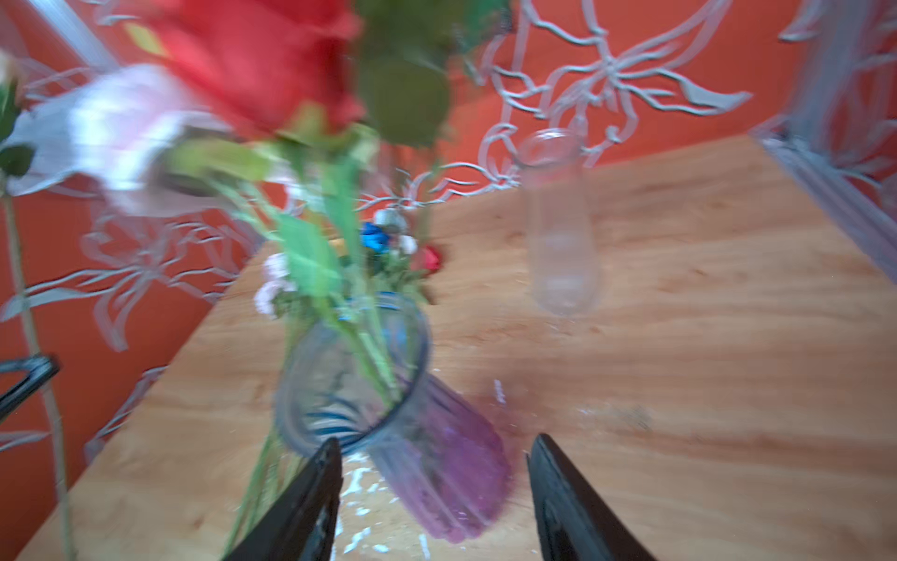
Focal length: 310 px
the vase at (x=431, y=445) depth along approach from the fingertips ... 8 centimetres.
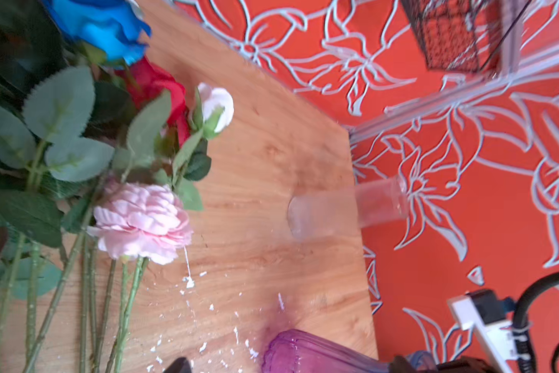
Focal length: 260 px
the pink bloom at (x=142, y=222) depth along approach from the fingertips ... 12 centimetres.
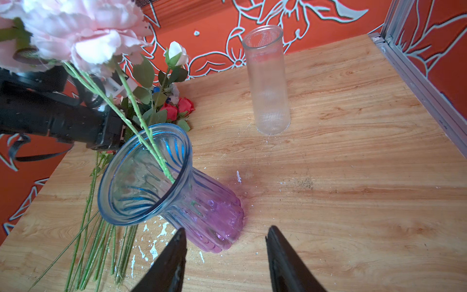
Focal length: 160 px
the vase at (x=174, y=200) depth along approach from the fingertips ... 4 centimetres.
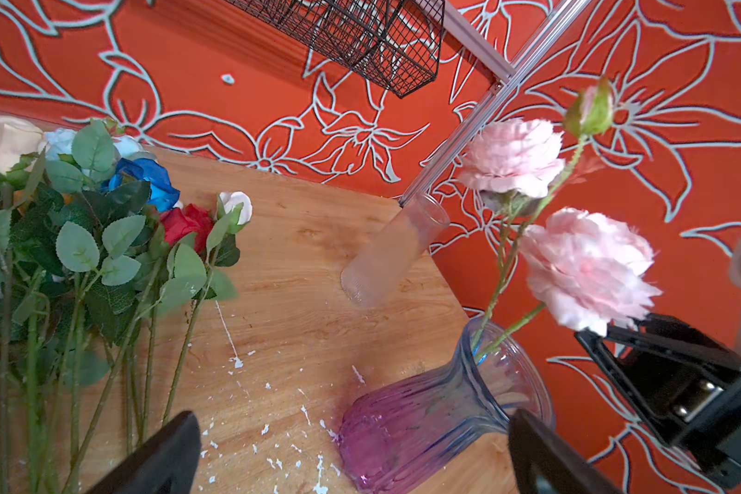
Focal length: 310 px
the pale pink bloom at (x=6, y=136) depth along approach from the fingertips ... 22 centimetres.
